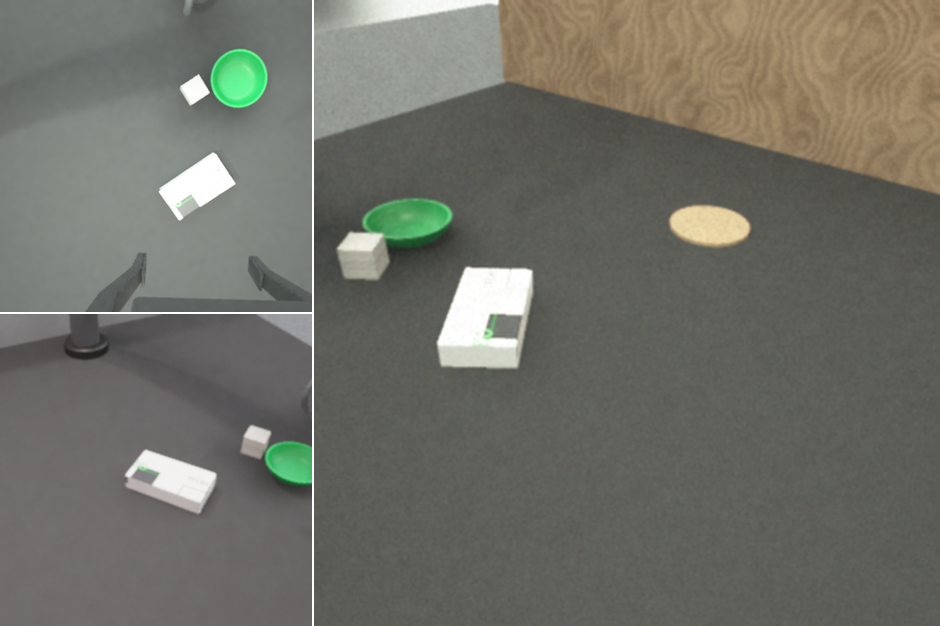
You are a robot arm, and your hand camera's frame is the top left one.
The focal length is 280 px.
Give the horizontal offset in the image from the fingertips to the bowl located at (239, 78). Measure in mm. 98 mm right
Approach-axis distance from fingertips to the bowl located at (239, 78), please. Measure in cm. roughly 28.9 cm
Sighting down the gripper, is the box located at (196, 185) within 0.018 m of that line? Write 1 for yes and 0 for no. 0
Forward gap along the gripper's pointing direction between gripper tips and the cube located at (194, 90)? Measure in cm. roughly 26.2 cm
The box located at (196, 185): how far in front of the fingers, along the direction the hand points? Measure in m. roughly 0.272 m
